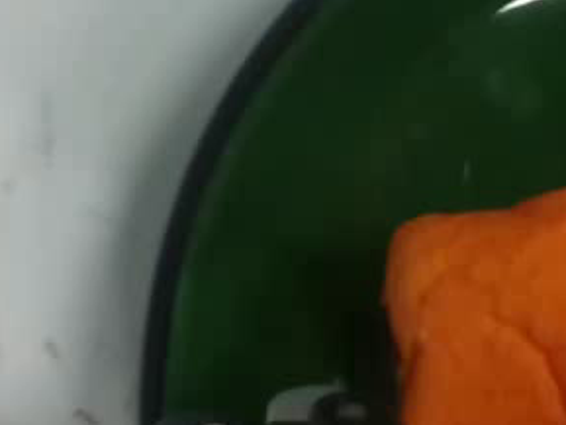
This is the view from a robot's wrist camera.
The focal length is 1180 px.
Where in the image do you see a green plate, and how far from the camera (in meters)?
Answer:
(286,192), 0.239m
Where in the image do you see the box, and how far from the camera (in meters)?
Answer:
I can't tell, because I don't see any box.
